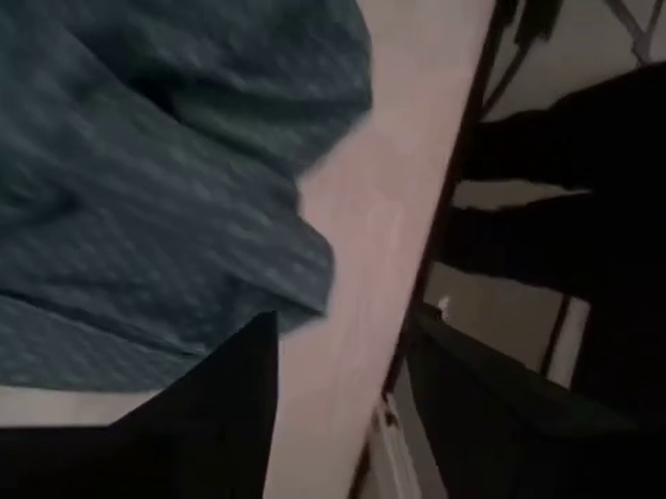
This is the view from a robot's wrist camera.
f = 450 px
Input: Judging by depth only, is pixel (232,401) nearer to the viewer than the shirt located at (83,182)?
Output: Yes
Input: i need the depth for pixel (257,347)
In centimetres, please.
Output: Roughly 8.1 cm
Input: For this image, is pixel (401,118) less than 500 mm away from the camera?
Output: Yes
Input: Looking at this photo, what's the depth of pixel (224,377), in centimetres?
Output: Roughly 6.9 cm
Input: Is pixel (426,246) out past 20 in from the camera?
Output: No
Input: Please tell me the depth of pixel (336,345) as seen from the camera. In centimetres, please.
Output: Roughly 27.6 cm
